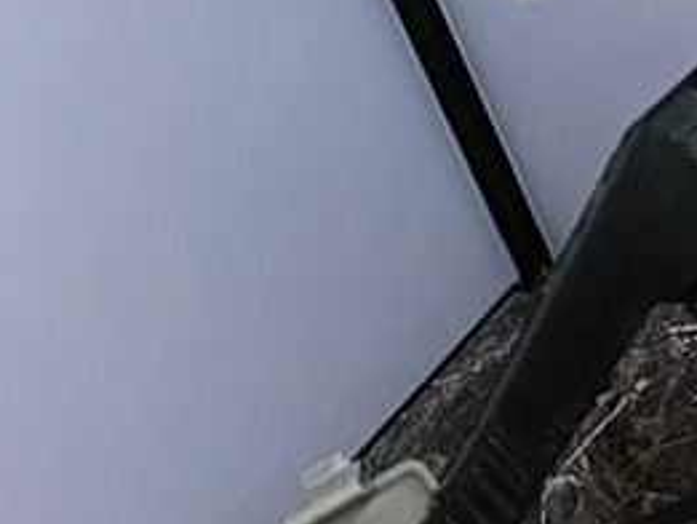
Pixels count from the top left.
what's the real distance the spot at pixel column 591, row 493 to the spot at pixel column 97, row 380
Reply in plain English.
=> ~383 mm
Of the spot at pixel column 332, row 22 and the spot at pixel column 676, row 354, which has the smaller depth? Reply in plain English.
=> The spot at pixel column 676, row 354, I think.
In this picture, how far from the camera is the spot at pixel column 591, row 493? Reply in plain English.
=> The depth is 638 mm.
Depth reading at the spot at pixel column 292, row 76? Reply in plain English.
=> It's roughly 808 mm from the lens.
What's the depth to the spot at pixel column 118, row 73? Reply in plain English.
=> The camera is 705 mm from the spot at pixel column 118, row 73.
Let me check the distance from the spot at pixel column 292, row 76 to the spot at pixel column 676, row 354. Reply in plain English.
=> About 411 mm.
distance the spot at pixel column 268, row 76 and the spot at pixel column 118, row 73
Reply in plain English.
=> The distance is about 143 mm.
